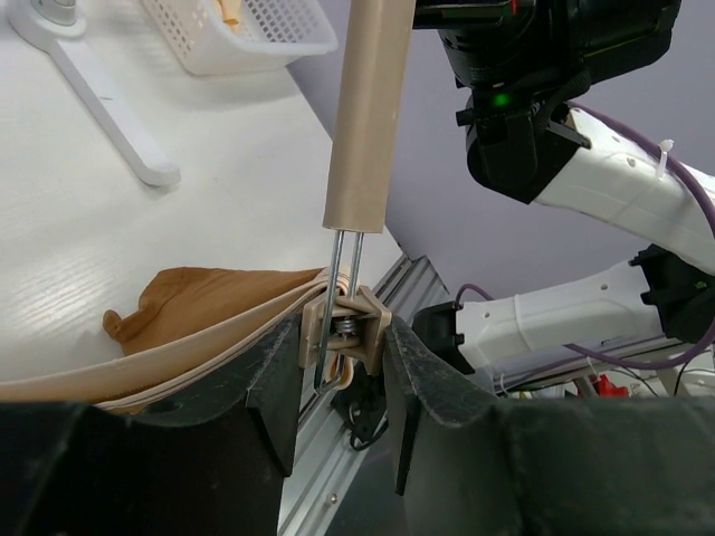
Which sits closer to the camera, the point at (575, 31) or the point at (326, 34), in this frame?
Answer:
the point at (575, 31)
If you measured straight from the point at (326, 34) to the point at (416, 133) with a ruler, what would you get in centimetres? A rough figure will do. Spell it out.
Answer:
twenty-one centimetres
Estimate the camera's range to the point at (570, 201). Answer in centimetres. A rough figure will do. Spell it out.
Answer:
thirty-two centimetres
From where the camera stands, is the point at (407, 223) or the point at (610, 168) closer?
Answer:
the point at (610, 168)
What's the depth to the point at (416, 133) in centimetres? A rough figure will do. Spell it out.
Answer:
seventy-four centimetres
I'd like the distance from the camera to the point at (441, 262). Answer in centimetres. A rough figure will do. Spell it out.
Answer:
eighty-three centimetres
Let me check the distance from the point at (610, 168) to the point at (570, 201). Answer in centimetres. A rough figure will do. Spell it out.
Answer:
three centimetres
